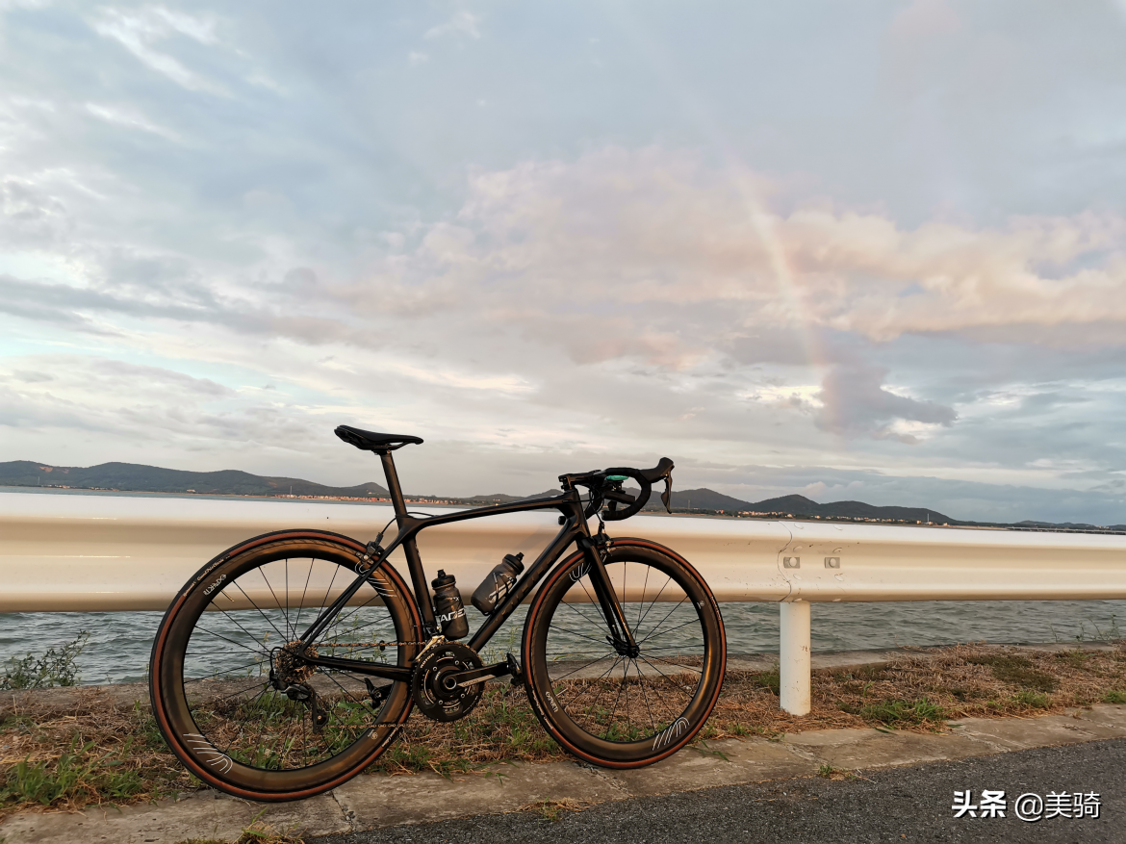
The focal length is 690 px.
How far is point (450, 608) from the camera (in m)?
2.934
